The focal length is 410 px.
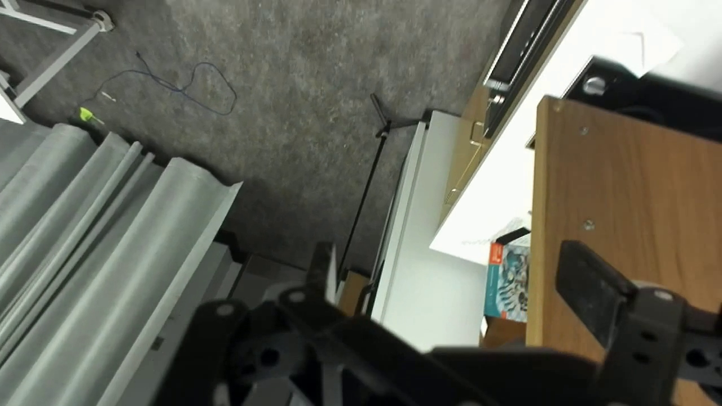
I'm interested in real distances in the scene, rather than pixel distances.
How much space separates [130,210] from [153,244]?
510 millimetres

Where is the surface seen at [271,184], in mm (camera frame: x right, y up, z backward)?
(-761, 160, -3437)

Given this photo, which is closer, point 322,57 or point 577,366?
point 577,366

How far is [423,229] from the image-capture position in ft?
6.364

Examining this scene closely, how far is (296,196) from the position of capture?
347.2 cm

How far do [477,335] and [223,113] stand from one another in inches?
86.40

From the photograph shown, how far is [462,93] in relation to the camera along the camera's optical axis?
2193 millimetres

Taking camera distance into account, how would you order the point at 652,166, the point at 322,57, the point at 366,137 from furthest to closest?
the point at 366,137, the point at 322,57, the point at 652,166

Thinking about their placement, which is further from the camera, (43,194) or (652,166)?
(43,194)

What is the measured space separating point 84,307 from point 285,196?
5.711 ft

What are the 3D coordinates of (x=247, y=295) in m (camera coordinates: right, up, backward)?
(-1.285, -1.024, -4.632)

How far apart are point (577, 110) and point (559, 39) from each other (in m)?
0.625

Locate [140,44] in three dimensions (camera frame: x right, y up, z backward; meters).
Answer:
(-1.370, 0.984, -2.555)

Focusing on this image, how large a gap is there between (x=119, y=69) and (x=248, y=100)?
3.096 feet

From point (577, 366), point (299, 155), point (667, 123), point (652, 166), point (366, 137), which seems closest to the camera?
point (577, 366)

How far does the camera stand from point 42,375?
2.975 metres

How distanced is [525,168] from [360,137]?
1570mm

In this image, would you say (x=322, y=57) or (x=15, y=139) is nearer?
(x=322, y=57)

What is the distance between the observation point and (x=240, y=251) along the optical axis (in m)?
4.706

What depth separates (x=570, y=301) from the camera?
0.149 metres

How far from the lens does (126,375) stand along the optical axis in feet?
10.651

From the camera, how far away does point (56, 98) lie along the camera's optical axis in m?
3.296

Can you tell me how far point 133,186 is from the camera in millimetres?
3769
